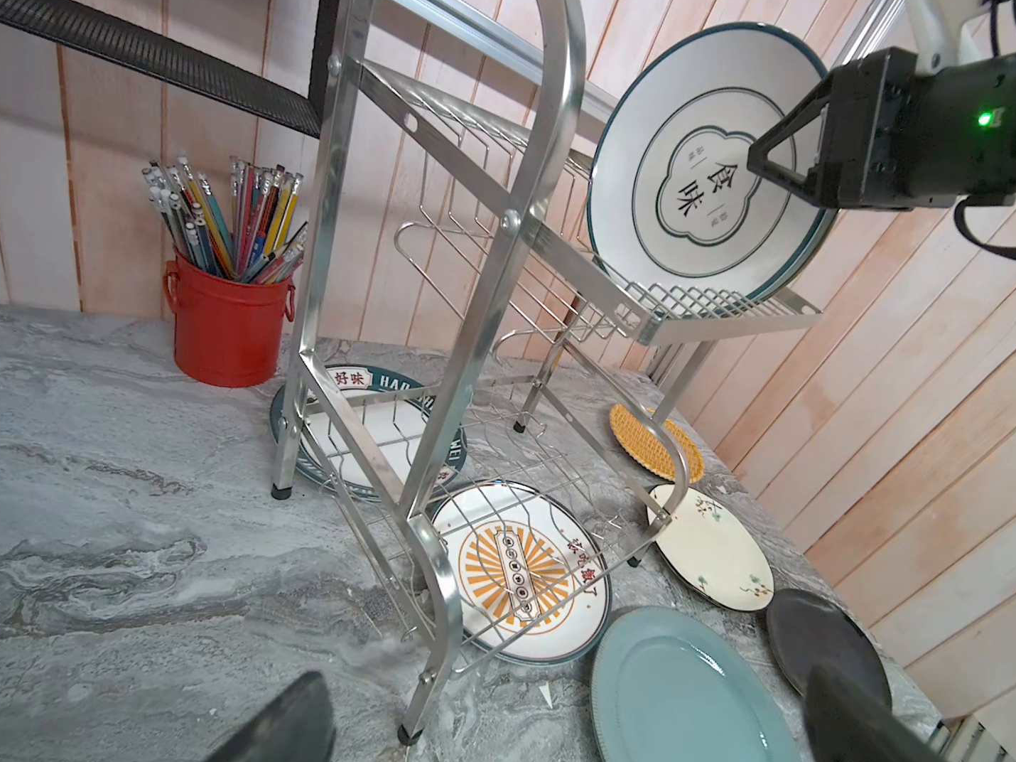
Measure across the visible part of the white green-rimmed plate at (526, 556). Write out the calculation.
Real size ≈ 19.3 cm
Edges: (500, 481), (553, 663)
Size in the image = √((553 − 500)² + (663 − 481)²) = 190 px
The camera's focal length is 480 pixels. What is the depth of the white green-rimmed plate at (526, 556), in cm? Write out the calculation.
Depth = focal length × real size / size in the image = 480 × 19.3 / 190 = 48.8 cm
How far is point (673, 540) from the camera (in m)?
0.63
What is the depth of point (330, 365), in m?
0.55
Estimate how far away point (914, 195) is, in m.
0.26
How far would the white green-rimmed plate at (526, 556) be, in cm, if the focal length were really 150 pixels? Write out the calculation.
Depth = focal length × real size / size in the image = 150 × 19.3 / 190 = 15.2 cm
